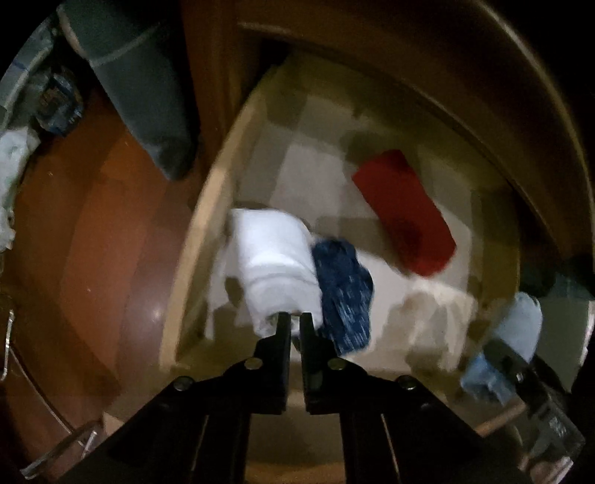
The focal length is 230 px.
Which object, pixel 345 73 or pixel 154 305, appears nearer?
pixel 345 73

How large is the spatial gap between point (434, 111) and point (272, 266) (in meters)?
0.134

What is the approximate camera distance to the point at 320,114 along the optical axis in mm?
218

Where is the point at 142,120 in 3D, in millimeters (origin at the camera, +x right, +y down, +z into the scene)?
(-115, -104, 123)

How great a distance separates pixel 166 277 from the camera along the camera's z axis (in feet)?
1.344

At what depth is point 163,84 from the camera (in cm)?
10.4

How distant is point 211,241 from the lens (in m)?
0.151

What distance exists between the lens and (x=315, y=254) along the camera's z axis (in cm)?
17.4

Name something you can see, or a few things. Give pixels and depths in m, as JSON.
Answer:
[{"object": "soft white roll", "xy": [275, 261], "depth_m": 0.130}]

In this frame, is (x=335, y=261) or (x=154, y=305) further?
(x=154, y=305)

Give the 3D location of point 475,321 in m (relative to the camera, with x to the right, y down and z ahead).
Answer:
(0.260, 0.094, 0.240)

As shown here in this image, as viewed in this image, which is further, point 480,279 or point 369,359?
point 480,279

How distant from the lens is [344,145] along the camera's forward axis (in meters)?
0.220

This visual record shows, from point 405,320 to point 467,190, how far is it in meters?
0.223

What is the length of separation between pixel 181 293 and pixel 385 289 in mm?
184

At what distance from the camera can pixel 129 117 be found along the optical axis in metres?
0.112

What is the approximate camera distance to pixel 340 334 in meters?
0.165

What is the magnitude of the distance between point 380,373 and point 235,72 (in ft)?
0.953
